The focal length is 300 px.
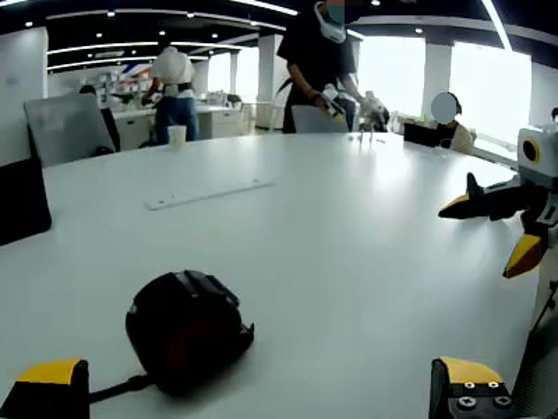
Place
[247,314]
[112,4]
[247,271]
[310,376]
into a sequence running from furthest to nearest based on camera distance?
[112,4], [247,271], [247,314], [310,376]

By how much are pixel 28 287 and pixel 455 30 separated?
5857 mm

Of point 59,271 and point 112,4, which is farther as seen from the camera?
point 112,4

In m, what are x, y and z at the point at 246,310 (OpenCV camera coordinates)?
(-0.034, 0.105, 0.292)

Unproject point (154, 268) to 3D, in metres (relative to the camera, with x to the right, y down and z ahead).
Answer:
(-0.158, 0.074, 0.344)

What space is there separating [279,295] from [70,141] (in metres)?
1.151

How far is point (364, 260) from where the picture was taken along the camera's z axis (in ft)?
1.303

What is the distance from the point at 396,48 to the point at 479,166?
4.628 m

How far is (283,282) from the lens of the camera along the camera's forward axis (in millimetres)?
341

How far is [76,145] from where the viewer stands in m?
1.000

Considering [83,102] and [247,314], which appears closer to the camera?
[247,314]

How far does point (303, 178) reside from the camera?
74.4cm

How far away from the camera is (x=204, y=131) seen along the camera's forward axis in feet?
10.116

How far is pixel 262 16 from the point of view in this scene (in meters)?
4.667

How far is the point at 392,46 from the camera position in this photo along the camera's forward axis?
15.579ft

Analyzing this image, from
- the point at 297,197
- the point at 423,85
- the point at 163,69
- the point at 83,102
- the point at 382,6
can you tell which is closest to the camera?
the point at 297,197

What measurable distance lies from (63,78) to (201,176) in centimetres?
589.8

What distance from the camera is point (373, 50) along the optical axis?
16.643 ft

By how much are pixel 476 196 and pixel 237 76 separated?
6263mm

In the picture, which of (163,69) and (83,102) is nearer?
(83,102)

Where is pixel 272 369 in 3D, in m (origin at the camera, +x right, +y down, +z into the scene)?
(-0.004, 0.135, 0.224)

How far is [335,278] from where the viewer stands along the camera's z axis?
353mm

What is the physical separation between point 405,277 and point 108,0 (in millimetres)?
4930
